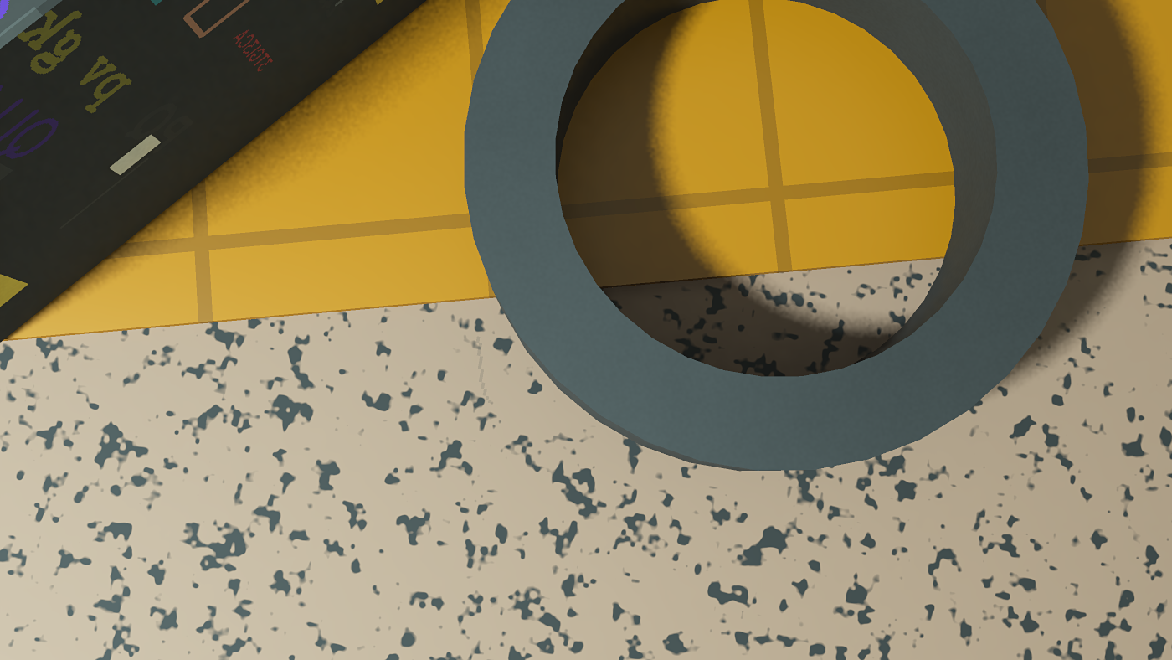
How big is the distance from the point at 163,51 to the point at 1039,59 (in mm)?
145

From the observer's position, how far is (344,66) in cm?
23.9

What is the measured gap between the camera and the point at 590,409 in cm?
21.2

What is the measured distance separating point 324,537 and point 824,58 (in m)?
0.13

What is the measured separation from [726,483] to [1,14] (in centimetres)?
14.3

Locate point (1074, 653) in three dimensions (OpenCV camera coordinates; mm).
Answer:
(90, 60, 229)

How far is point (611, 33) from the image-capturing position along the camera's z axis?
22.6 centimetres

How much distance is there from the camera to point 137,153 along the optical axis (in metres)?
0.21

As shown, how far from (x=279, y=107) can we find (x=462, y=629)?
0.338 ft

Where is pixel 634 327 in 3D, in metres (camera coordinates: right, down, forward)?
(0.008, 0.000, 0.209)

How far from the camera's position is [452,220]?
0.773 ft

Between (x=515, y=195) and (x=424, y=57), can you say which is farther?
(x=424, y=57)

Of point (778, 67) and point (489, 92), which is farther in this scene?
point (778, 67)

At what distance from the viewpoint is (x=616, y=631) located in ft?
0.75

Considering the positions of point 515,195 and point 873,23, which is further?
point 873,23

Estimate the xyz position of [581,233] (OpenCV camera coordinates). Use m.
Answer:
(-0.001, -0.018, 0.236)

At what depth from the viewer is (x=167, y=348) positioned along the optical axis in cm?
23.5

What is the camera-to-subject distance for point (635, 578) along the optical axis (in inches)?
9.07

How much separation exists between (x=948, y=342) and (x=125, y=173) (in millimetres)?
142

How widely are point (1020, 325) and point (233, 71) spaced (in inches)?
5.48

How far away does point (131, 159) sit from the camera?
0.21 metres
